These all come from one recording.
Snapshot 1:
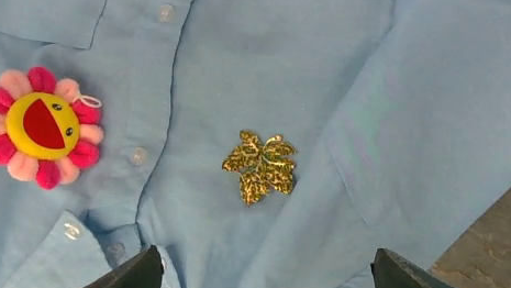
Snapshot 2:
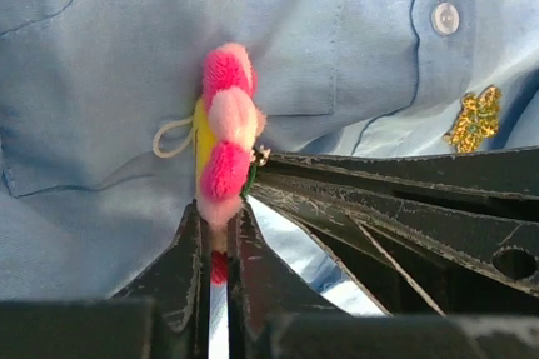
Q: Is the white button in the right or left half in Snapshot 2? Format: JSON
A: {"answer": "right"}
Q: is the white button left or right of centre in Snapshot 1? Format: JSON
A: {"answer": "left"}
